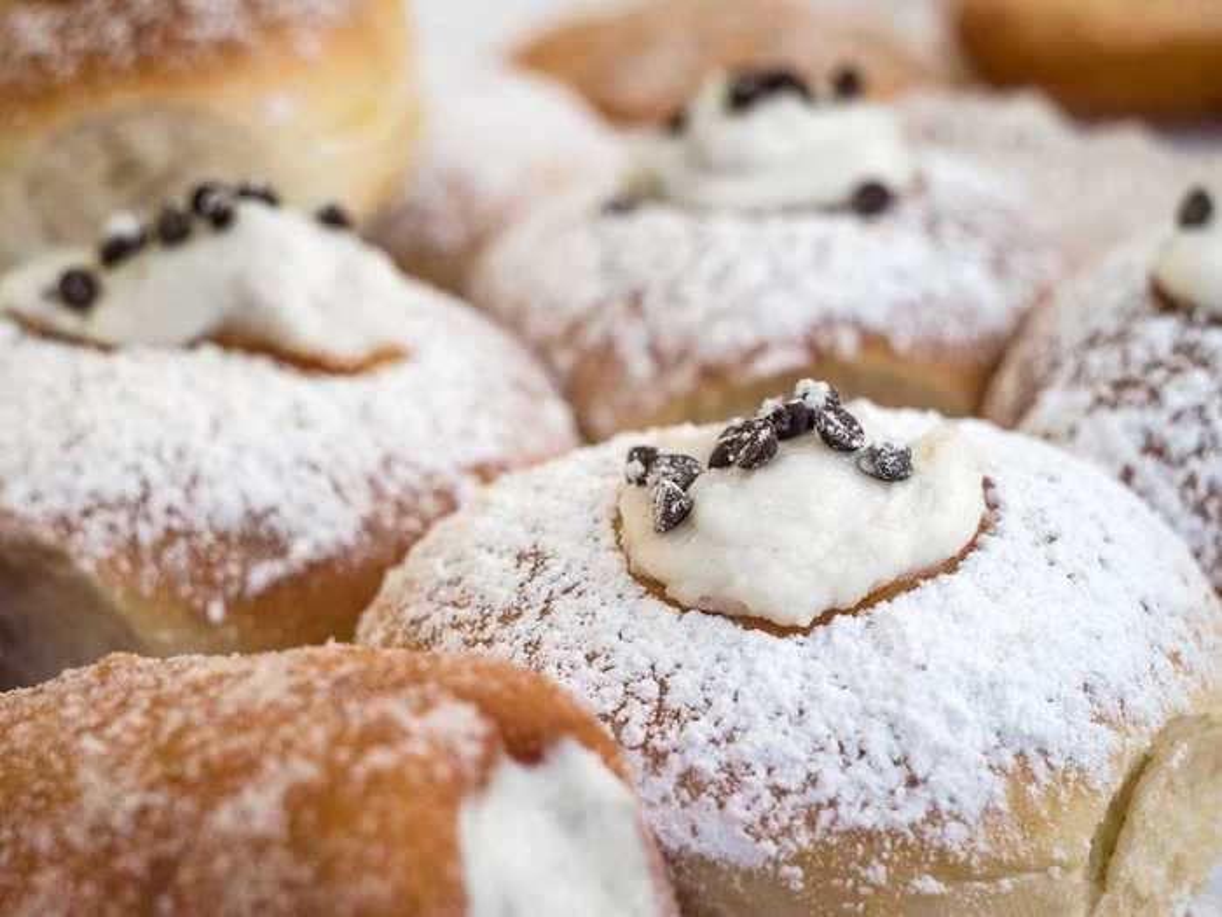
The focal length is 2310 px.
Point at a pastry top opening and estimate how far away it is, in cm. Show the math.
Location: (798, 510)
Edges: (620, 524), (983, 496)
Size in the image = sqrt((983 - 620)^2 + (524 - 496)^2) = 364 px
Physical size: about 3.7 cm
Distance from the camera = focal length * physical size / size in the image = 2310 * 3.7 / 364 = 23.5 cm
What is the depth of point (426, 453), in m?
0.280
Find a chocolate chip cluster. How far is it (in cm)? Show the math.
Location: (173, 234)
Edges: (54, 287), (337, 206)
Size in the image = sqrt((337 - 54)^2 + (287 - 206)^2) = 294 px
Physical size: about 3.7 cm
Distance from the camera = focal length * physical size / size in the image = 2310 * 3.7 / 294 = 29.1 cm
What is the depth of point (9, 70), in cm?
31.7
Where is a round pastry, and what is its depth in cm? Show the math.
Location: (775, 264)
Edges: (472, 290), (1053, 238)
Size in the image = sqrt((1053 - 472)^2 + (290 - 238)^2) = 583 px
Physical size: about 8.1 cm
Distance from the camera = focal length * physical size / size in the image = 2310 * 8.1 / 583 = 32.1 cm
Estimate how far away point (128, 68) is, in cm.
31.6
